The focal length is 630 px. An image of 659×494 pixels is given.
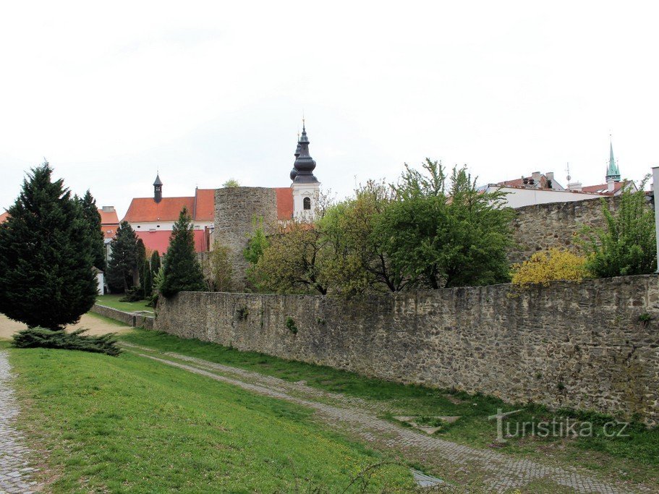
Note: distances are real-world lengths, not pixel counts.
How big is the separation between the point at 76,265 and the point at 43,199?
2711 millimetres

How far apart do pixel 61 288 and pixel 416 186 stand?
1339 cm

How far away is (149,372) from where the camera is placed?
55.5ft

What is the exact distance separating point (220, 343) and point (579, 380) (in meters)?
18.3

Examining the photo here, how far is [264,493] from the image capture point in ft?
24.3

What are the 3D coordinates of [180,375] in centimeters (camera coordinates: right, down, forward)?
(-426, 366, 1809)

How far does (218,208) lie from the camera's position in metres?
35.5

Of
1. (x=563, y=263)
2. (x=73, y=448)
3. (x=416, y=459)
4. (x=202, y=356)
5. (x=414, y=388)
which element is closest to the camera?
(x=73, y=448)

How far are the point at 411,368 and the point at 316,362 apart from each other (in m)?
5.10

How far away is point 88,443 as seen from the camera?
315 inches

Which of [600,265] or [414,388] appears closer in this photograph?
[600,265]

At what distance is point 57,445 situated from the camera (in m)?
7.93

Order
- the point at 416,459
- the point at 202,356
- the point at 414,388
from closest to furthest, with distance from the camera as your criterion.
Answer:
1. the point at 416,459
2. the point at 414,388
3. the point at 202,356

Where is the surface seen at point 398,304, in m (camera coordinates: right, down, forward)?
(1.91, 1.61, 17.64)

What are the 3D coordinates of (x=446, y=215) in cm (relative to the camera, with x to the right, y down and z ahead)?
(308, -84, 1671)

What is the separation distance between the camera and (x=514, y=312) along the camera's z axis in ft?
45.3

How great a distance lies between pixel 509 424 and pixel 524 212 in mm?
7829

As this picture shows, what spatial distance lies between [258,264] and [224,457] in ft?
55.0

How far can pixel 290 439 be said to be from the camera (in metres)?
10.9

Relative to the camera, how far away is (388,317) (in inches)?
712

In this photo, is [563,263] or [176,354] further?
[176,354]

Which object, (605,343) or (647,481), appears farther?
(605,343)

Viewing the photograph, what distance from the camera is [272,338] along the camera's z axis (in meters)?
24.0
